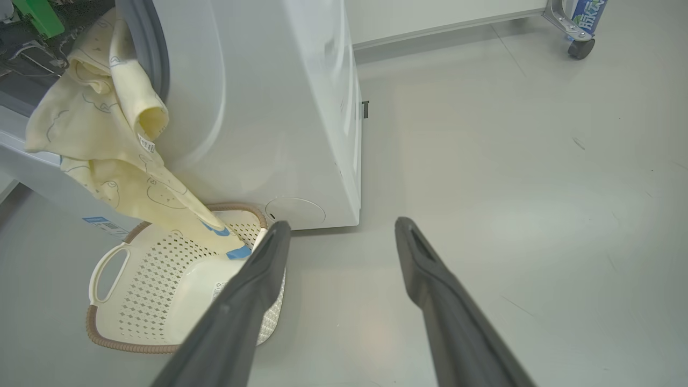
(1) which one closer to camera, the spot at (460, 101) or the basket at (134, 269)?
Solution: basket at (134, 269)
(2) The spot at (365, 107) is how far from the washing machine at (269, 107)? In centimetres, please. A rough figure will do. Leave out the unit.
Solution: 50
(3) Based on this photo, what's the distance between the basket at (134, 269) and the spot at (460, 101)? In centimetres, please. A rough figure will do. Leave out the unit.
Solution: 83
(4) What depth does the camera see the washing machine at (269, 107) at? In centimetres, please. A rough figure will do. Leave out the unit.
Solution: 30
